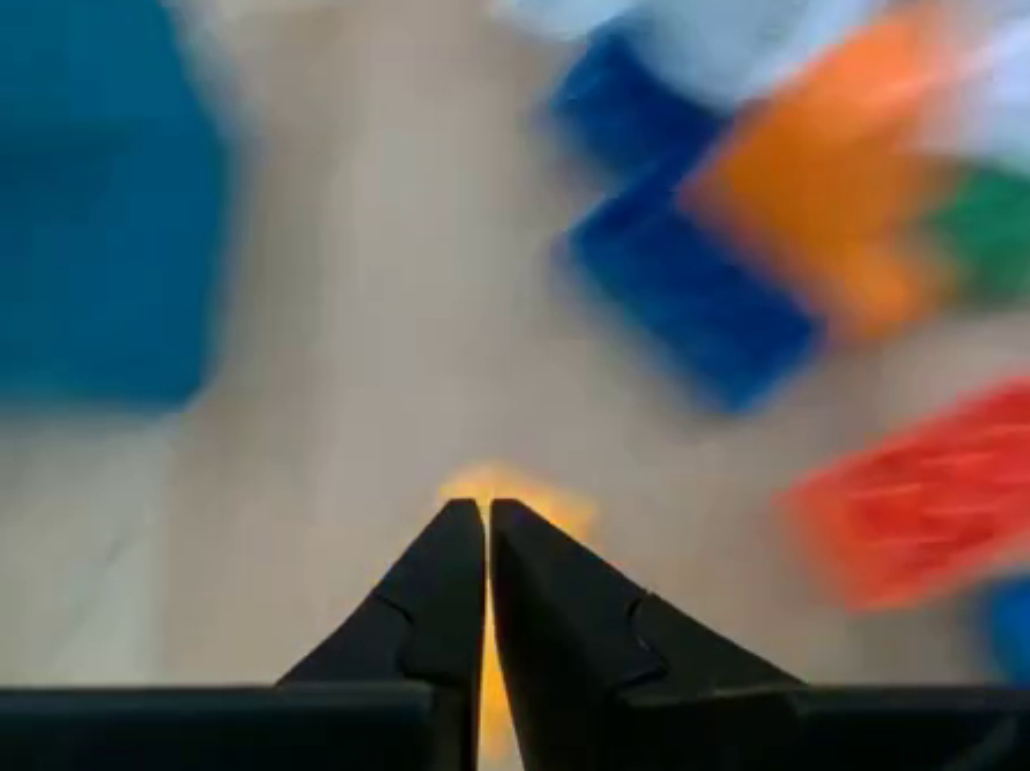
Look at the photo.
Prompt: Ignoring the half of the frame that the blue block at [737, 331] is in, which half remains to look at, right or left?
[a] left
[b] right
Response: a

Prompt: Sweeping your eyes left to right across the picture, which one do you see second, the yellow block at [486, 481] or the blue block at [737, 331]?
[a] the blue block
[b] the yellow block
Response: a

Prompt: Turned a quarter turn counterclockwise, would the yellow block at [486, 481] sit above the orange block at [814, 181] in the picture?
[a] yes
[b] no
Response: b

Prompt: To push the orange block at [814, 181] off the nearer of the photo's left and right edges, which side of it do I poke, left or right?
[a] left
[b] right
Response: a

